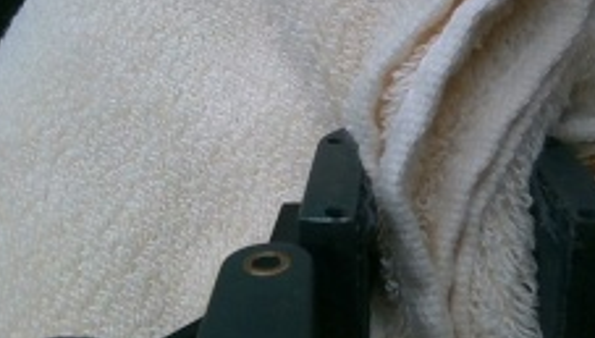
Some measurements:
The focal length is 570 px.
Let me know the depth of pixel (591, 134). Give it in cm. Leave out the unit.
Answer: 8.8
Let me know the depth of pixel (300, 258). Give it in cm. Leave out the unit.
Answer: 7.2
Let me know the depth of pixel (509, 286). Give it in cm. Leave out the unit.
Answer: 8.1
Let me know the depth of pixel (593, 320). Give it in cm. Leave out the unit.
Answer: 7.2
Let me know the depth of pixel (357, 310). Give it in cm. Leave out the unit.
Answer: 7.7
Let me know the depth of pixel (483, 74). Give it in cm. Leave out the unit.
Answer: 7.9
